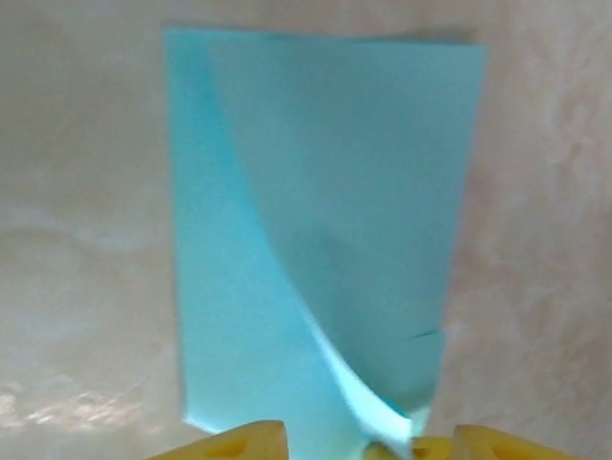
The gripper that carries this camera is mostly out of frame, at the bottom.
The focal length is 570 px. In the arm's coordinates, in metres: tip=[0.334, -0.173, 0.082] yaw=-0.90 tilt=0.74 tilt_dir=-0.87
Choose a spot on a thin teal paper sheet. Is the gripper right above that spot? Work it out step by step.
Thin teal paper sheet: at (319, 147)
Going straight down, the gripper lands at: (185, 298)
Gap right in the image ≈ 0.041 m
Gap up in the image ≈ 0.031 m
Image right, in the arm's axes = (cos(yaw), sin(yaw)) = (cos(-0.90), sin(-0.90)) = (0.622, -0.783)
Image up, in the arm's axes = (-sin(yaw), cos(yaw)) = (0.783, 0.622)
Move = gap right · image right + gap up · image up = 0.041 · (0.622, -0.783) + 0.031 · (0.783, 0.622) = (0.050, -0.013) m
Goal = tip + move = (0.334, -0.173) + (0.050, -0.013) = (0.384, -0.186) m
Length of the move = √(0.050² + (-0.013)²) = 0.052 m
Lined up (within 0.02 m)? 0.052 ≥ 0.02, so no
